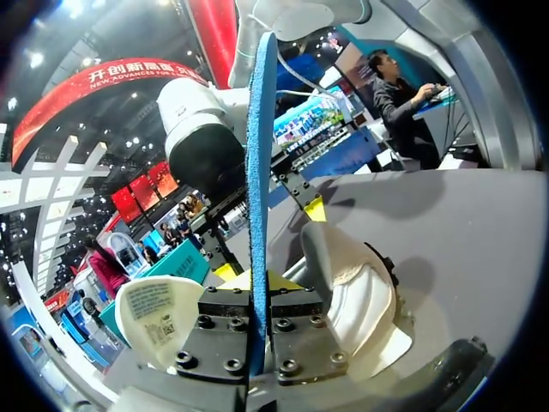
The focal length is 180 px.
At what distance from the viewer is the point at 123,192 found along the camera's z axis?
5.211m

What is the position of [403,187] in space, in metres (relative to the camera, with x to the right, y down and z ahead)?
(0.254, -0.034, 0.272)

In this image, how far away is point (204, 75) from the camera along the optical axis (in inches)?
160.45

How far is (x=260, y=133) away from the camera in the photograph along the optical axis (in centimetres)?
7.5

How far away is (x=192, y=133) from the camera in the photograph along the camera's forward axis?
0.129 meters

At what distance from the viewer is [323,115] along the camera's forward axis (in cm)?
220.5

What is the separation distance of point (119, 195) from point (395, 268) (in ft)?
24.990

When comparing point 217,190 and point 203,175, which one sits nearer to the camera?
point 203,175

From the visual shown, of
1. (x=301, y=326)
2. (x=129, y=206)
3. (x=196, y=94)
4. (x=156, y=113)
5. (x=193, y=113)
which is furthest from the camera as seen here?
(x=129, y=206)

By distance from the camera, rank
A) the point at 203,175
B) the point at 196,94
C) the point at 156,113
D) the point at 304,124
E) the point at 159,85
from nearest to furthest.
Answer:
the point at 203,175 < the point at 196,94 < the point at 304,124 < the point at 159,85 < the point at 156,113

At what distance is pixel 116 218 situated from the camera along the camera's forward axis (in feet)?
16.182

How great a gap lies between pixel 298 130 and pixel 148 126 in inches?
194.21

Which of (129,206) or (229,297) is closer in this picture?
(229,297)

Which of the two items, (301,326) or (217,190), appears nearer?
(301,326)

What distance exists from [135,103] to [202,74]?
2.101 metres

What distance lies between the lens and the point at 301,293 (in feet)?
0.268

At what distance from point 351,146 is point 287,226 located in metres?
2.285

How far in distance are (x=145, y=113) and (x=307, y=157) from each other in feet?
15.795

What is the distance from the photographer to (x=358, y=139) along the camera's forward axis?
2.272 m

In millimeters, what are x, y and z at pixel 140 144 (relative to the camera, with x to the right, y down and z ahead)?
(-4342, -2059, 4783)

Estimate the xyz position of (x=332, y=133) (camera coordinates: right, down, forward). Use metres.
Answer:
(0.910, -1.024, 2.333)

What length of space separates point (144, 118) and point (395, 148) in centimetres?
592.6

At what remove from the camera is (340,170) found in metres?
2.378
